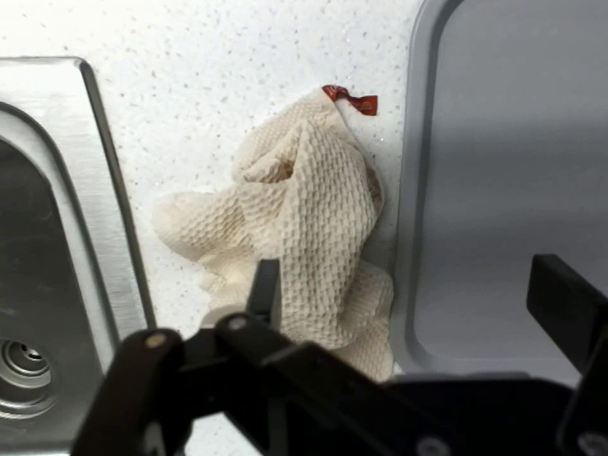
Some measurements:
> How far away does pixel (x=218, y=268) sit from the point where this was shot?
~329 mm.
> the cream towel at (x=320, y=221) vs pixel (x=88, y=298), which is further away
Pixel (x=88, y=298).
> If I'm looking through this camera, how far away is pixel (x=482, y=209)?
~317 mm.
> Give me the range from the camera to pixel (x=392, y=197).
~315 mm.
